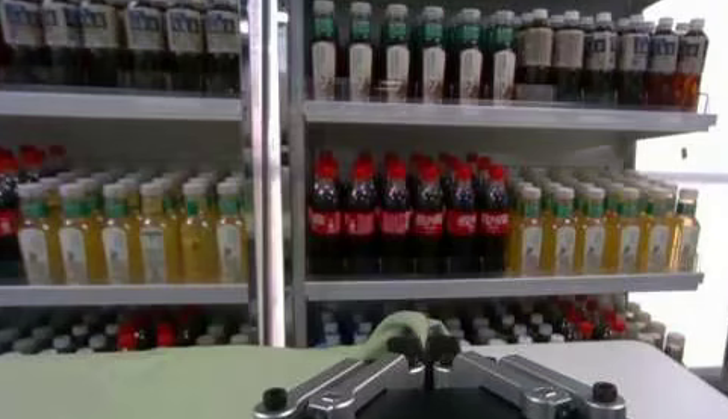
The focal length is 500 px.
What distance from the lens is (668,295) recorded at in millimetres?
1601

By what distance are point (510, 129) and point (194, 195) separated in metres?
0.812

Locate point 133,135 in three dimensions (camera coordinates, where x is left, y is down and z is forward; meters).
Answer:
(0.562, -0.180, 1.298)

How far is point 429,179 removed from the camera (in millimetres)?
1029

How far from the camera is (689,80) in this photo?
3.419 ft

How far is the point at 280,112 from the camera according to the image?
0.889m

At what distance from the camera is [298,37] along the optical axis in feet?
3.064

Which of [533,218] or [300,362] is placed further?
[533,218]

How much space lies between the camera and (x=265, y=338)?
2.994ft

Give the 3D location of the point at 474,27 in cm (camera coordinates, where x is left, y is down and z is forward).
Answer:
(-22.5, -36.6, 101.5)

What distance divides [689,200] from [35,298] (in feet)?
4.404

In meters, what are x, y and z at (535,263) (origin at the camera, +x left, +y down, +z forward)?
(-0.367, 0.117, 1.043)

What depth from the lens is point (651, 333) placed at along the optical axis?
1107 mm

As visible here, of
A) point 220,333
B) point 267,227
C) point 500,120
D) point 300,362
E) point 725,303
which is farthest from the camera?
point 725,303

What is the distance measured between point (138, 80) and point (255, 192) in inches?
13.73

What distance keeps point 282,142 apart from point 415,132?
482 mm

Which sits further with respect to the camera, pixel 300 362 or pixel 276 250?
pixel 276 250

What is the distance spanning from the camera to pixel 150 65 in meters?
1.011

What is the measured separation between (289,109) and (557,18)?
58.4cm

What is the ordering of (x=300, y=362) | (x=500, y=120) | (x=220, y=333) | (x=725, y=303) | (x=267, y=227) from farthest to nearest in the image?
(x=725, y=303), (x=220, y=333), (x=500, y=120), (x=267, y=227), (x=300, y=362)

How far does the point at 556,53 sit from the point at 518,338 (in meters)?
0.618

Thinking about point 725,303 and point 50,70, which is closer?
point 50,70

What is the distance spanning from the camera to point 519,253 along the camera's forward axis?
1.037 m
